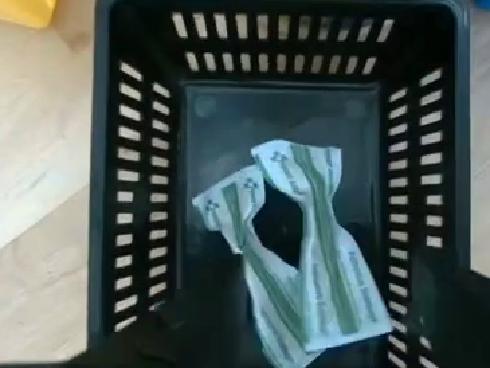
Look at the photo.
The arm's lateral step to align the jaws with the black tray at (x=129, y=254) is 61 millimetres left.
